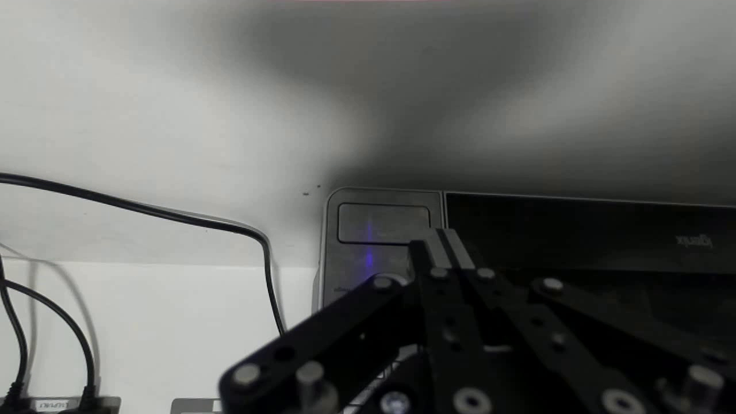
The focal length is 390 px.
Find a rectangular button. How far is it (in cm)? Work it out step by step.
Location: (379, 225)
Edge pixels: (338, 222), (429, 226)
Apparent size = √((429 - 338)² + (226 - 222)²) = 91 px
Physical size ≈ 6.0 cm
Depth = focal length · physical size / apparent size = 390 · 6.0 / 91 = 25.7 cm
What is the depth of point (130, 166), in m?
0.27
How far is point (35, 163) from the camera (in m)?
0.26
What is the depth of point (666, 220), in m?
0.28
